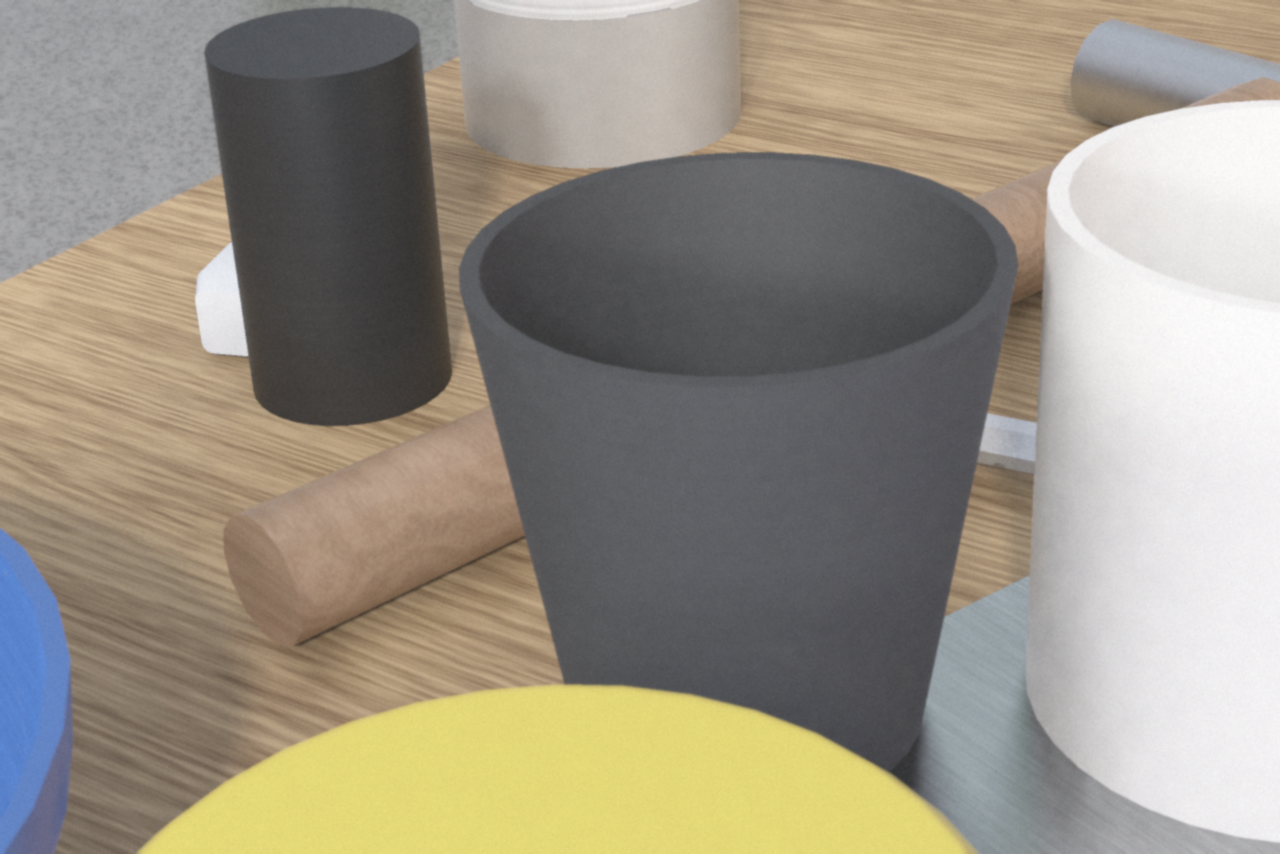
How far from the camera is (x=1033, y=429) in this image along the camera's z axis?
0.425 m

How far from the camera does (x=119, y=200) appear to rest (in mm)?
2173

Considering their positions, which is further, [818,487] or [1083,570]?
[1083,570]

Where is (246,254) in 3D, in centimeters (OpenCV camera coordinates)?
(-8.0, -3.5, 45.2)

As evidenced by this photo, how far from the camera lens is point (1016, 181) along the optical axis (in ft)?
1.632

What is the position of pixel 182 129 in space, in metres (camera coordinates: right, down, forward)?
(-0.478, -0.311, 2.334)

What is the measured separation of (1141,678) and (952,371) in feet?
0.196

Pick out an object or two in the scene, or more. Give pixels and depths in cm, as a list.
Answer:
- cup (746, 481): 30.2 cm

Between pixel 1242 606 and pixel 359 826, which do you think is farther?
pixel 1242 606

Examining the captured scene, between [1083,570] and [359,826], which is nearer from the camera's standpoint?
[359,826]

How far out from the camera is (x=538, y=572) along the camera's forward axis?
34.1 centimetres

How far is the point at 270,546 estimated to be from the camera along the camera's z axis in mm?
380

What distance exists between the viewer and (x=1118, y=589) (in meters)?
0.327

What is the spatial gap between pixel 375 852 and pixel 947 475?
0.550 ft

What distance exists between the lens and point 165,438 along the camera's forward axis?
0.462 m

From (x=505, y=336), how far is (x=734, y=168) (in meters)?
0.070

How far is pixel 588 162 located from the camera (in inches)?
22.81

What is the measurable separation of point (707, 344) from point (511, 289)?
4.2 cm
